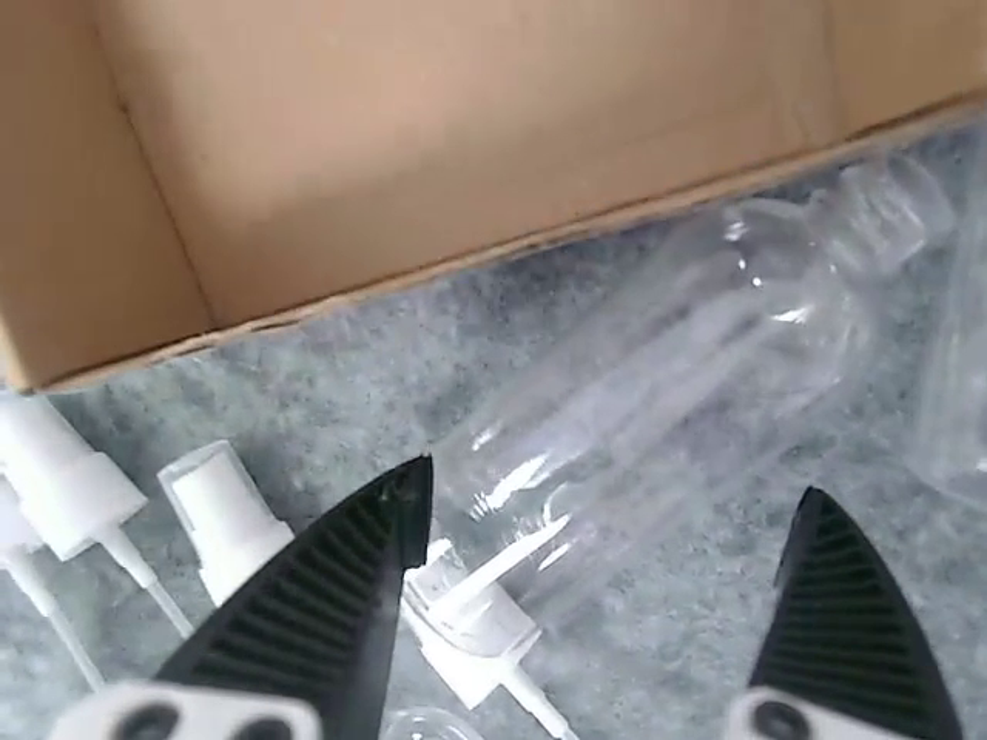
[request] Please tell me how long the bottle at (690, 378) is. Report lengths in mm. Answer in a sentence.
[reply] I'd say 148 mm.
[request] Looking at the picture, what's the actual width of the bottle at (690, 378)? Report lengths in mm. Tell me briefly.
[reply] Probably around 49 mm.
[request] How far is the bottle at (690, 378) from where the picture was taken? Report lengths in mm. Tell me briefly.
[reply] About 148 mm from the camera.
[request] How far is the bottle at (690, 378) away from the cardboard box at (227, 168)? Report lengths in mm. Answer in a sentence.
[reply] They're about 126 mm apart.
